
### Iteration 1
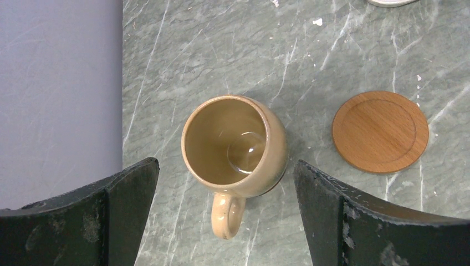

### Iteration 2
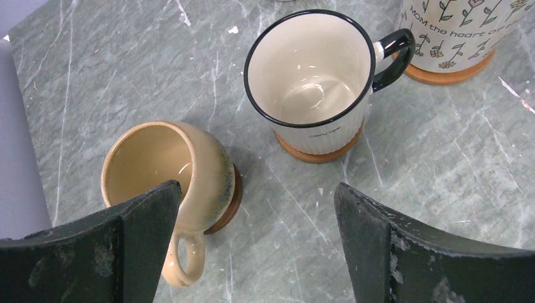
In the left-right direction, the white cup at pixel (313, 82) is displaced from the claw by 5 cm to the right.
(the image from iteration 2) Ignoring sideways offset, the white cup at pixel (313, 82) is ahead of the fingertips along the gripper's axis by 12 cm.
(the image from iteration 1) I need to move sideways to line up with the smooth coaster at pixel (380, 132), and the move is 16 cm to the right.
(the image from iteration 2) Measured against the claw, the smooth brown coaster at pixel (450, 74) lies right.
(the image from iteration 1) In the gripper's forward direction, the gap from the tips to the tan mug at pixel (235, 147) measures 9 cm.
